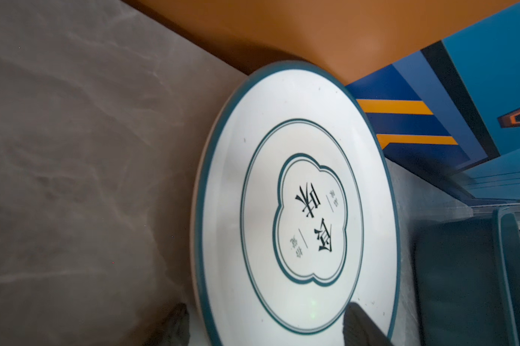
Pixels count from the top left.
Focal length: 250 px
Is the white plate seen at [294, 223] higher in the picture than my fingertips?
Yes.
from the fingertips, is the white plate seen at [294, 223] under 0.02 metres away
No.
